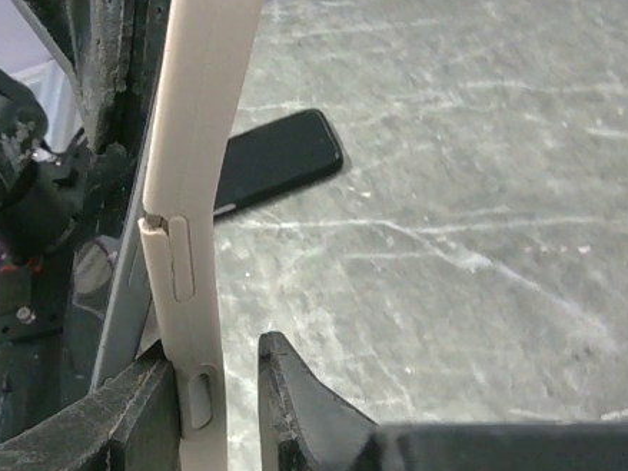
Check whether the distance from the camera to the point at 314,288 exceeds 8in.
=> yes
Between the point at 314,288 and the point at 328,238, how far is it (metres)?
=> They're about 0.042m apart.
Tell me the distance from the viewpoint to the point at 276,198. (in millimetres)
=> About 471mm from the camera.
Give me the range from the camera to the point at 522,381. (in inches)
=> Around 13.4in.
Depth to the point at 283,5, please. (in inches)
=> The depth is 25.6in.
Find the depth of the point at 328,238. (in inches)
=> I'd say 17.1in.
